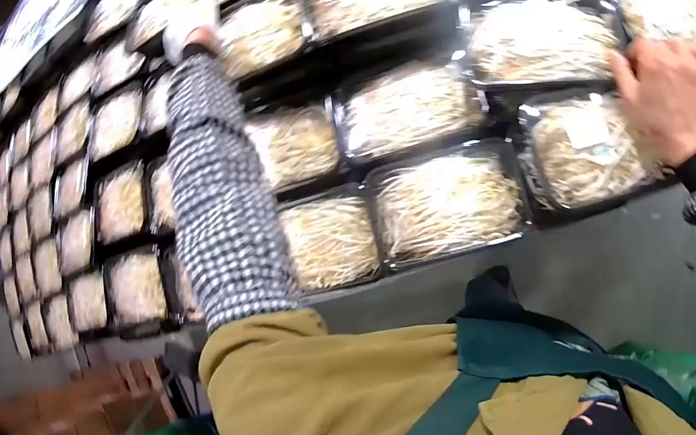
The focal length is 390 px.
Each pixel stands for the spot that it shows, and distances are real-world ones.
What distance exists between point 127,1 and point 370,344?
71.8cm

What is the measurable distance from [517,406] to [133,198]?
2.047 feet

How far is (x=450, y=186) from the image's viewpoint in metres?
0.43

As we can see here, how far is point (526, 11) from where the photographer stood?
35.0 cm

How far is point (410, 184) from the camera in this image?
448mm

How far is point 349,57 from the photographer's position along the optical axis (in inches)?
19.03

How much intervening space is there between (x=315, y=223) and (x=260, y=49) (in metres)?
0.23

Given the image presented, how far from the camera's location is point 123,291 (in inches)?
23.65

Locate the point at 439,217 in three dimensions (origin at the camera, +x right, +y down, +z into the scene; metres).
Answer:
(0.102, 0.000, 0.430)

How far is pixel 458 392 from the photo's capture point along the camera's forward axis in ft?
0.83

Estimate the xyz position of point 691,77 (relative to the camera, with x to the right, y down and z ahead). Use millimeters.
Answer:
(300, -124, 229)

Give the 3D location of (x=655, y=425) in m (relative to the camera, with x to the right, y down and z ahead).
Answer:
(0.183, 0.142, 0.164)

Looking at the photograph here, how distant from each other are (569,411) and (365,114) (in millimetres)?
386

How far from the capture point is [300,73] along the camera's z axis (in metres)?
0.52

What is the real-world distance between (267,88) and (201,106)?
18.4 centimetres

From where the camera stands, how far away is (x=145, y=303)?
57.9 centimetres

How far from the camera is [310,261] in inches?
19.04
